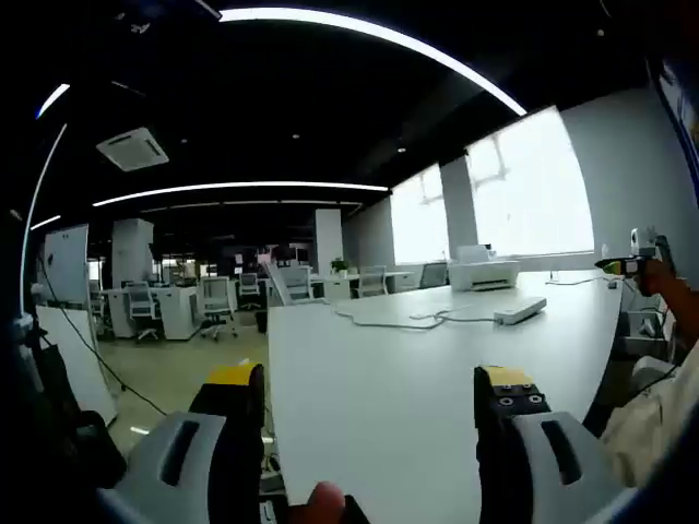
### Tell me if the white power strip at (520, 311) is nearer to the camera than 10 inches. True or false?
False

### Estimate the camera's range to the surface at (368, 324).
69.5 centimeters from the camera.

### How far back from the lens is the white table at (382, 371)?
The camera is 36.3 centimeters from the white table at (382, 371).

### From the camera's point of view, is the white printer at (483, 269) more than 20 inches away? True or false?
True

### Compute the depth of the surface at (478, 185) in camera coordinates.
I'd estimate 305.7 centimeters.

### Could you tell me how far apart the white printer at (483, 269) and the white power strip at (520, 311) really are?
It comes to 75.1 centimeters.

